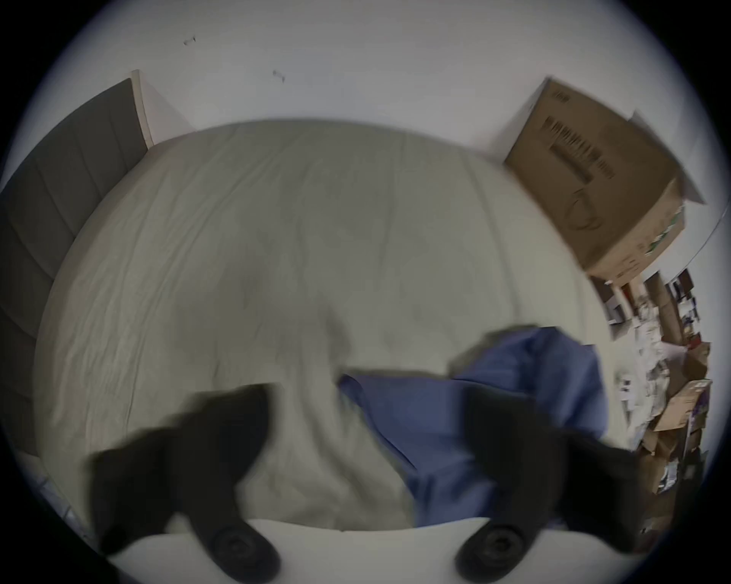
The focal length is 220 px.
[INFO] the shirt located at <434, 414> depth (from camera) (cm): 18.0
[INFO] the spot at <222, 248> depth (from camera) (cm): 24.4
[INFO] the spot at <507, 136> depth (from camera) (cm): 60.7
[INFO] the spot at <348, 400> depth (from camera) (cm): 18.6
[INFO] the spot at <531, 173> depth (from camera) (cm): 58.1
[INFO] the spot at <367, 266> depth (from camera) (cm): 26.7
